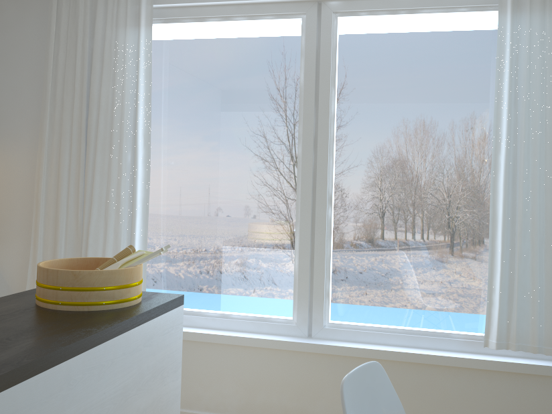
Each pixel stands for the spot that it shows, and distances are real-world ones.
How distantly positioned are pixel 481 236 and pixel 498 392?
796 mm

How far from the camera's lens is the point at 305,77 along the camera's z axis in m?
3.36

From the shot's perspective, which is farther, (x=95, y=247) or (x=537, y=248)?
(x=95, y=247)

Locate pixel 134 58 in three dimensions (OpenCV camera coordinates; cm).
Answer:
(-85, -89, 351)

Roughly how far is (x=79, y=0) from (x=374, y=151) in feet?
6.56

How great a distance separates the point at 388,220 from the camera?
10.8 feet

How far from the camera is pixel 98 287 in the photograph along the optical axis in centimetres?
205

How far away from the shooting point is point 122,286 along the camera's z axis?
6.91ft

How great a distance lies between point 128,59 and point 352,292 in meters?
1.88

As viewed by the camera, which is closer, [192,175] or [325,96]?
[325,96]

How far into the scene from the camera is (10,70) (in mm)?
3747

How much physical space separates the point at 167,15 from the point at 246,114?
79 cm

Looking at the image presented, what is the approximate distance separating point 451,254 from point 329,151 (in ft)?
2.86

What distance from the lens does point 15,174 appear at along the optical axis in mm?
3759

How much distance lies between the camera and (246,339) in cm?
337

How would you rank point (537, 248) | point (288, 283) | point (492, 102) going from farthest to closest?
point (288, 283) > point (492, 102) > point (537, 248)

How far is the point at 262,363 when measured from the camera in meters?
3.40

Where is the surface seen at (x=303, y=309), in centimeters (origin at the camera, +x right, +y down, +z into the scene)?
(16, 58, 340)

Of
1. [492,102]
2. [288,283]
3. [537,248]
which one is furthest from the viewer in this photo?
[288,283]

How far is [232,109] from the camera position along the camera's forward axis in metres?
3.50

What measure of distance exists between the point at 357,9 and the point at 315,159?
0.87 metres

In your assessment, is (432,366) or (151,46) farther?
(151,46)

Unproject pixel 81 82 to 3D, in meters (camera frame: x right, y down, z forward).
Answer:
(-1.18, -0.76, 3.56)
